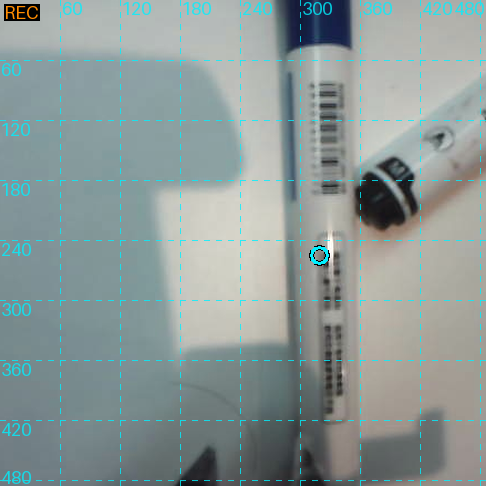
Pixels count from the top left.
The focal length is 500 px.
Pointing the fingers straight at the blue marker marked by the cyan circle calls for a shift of 0.012 m right and 0.026 m up.
